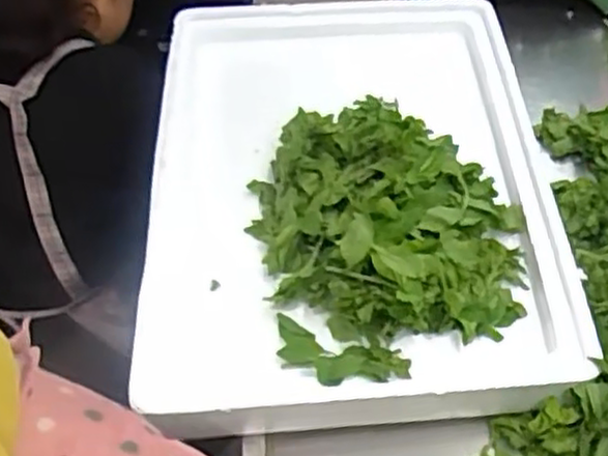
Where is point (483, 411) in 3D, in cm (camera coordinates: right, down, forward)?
(14.3, 14.7, 59.4)

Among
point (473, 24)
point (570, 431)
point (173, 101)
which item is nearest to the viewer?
point (570, 431)

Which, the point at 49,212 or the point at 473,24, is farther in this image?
the point at 49,212

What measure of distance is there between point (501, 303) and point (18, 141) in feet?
2.203

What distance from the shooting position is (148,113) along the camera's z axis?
3.498 feet

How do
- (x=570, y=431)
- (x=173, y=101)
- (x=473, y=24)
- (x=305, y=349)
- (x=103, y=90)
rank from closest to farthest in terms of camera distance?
(x=570, y=431)
(x=305, y=349)
(x=173, y=101)
(x=473, y=24)
(x=103, y=90)

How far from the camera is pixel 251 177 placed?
2.511 ft

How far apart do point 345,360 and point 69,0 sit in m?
0.715

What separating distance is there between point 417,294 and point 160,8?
0.919 m

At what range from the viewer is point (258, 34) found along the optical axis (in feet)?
2.881

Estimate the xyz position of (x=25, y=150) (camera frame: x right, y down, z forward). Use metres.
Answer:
(-0.354, -0.098, 1.024)

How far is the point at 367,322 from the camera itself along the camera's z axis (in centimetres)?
62.2

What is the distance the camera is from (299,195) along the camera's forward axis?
70.2cm

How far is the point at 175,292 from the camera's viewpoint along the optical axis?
0.679 metres

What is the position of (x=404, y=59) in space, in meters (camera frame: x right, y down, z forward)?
(0.117, -0.194, 0.887)

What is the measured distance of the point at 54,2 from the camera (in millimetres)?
1061

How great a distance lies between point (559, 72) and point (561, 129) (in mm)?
173

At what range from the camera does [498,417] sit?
1.960 feet

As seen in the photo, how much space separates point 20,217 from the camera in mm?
1153

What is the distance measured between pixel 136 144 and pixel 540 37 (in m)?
0.554

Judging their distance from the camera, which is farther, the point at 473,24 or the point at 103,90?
the point at 103,90

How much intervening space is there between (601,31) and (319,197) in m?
0.484

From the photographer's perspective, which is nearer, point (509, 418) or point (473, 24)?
point (509, 418)
